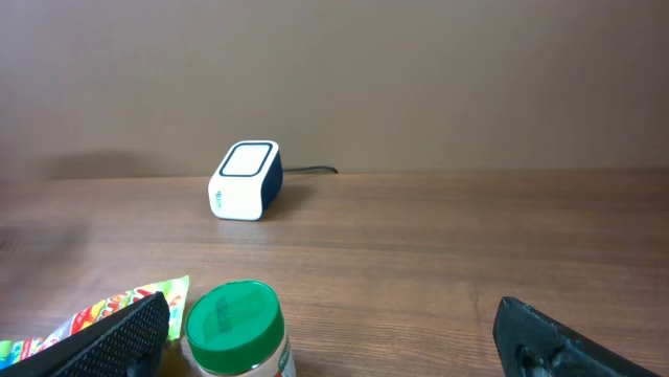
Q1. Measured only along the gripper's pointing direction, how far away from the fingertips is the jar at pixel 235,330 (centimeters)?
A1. About 8.8 cm.

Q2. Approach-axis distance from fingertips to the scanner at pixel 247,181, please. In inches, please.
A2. About 15.4 in.

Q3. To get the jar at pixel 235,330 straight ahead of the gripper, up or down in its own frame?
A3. Down.

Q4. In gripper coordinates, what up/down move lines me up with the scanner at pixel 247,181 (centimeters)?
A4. Down by 13.1 cm.

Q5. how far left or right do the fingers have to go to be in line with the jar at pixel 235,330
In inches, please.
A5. Left by 2.5 in.

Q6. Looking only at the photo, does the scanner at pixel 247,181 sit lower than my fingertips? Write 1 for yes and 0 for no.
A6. 0.

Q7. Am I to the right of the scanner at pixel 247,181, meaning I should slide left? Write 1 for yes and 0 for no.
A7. 1

